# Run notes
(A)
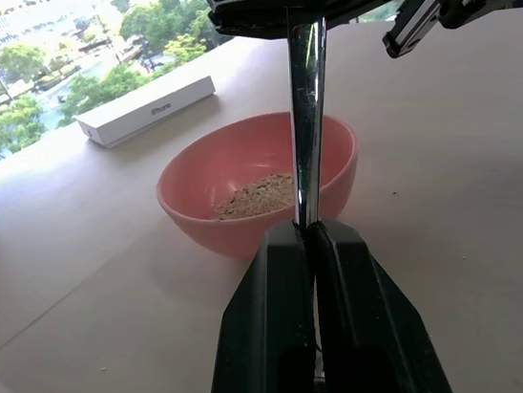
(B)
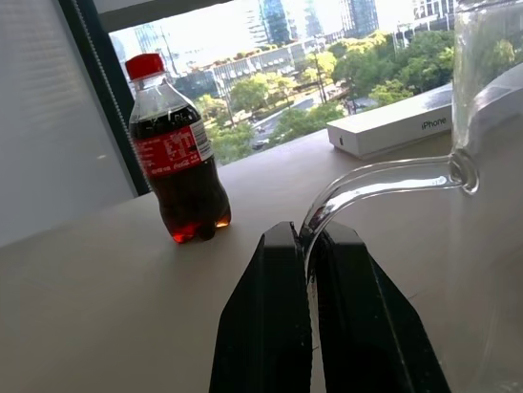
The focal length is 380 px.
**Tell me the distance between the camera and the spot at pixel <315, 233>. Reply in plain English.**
The spot at pixel <315, 233> appears at a camera distance of 8.7 cm.

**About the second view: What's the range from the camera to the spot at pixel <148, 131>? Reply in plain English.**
Looking through the camera, the spot at pixel <148, 131> is about 30.0 cm away.

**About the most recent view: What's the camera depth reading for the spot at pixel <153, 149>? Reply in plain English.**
The camera is separated from the spot at pixel <153, 149> by 30.3 cm.

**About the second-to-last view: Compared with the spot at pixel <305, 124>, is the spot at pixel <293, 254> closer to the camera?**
yes

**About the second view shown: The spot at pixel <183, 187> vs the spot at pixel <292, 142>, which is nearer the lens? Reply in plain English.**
For the spot at pixel <183, 187> versus the spot at pixel <292, 142>, closer to the camera is the spot at pixel <183, 187>.

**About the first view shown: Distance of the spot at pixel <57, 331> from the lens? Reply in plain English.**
The spot at pixel <57, 331> lies at roughly 23.2 cm from the camera.

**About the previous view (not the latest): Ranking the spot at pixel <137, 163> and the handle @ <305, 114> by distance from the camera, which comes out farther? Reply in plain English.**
Comparing how far the spot at pixel <137, 163> and the handle @ <305, 114> are from the camera, the farther is the spot at pixel <137, 163>.

